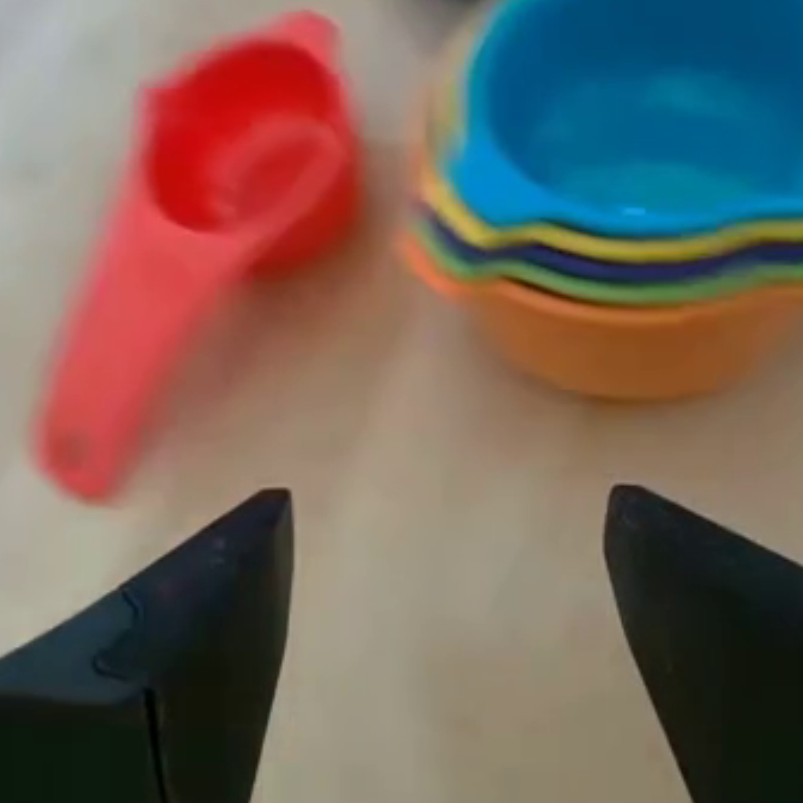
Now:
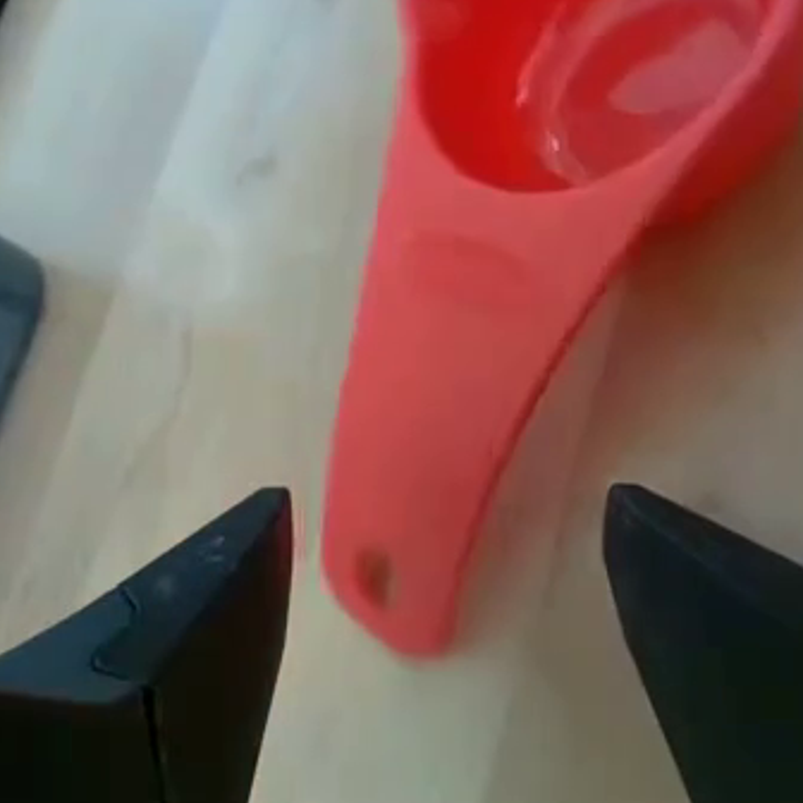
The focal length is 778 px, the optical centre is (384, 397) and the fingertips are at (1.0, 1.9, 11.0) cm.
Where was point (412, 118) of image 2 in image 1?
[138, 172]
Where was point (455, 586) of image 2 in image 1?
[114, 457]
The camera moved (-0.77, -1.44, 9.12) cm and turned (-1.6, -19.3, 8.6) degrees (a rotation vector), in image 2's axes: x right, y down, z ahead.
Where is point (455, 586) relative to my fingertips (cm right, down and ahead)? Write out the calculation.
Same point in image 1: (114, 457)
Lens distortion: small
With the camera's turn undone = (114, 457) rotated by (1.6, 19.3, -8.6) degrees = (395, 451)
Parallax in y = 451 − 586 = -135 px
Pixels from centre = 451 − 397 = 54 px
Depth = (focal length × move down − pixels from centre × move ahead) / parallax = (778 × (-1.44) − 54 × 9.12) / (-135) = (-1120.32 − 492.48) / (-135) = -1612.8 / (-135) = 11.9 cm
Right of the camera = (x − centre x) × depth / focal length = (455 − 384) × 11.9 / 778 = 1.1 cm
Down from the camera = (y − centre y) × depth / focal length = (586 − 397) × 11.9 / 778 = 2.9 cm
From the fingertips = (right, down, depth) − fingertips = (1.1, 2.9, 11.9) − (1.0, 1.9, 11.0) = (0.1, 1.0, 0.9) cm
Between the fingers? maybe
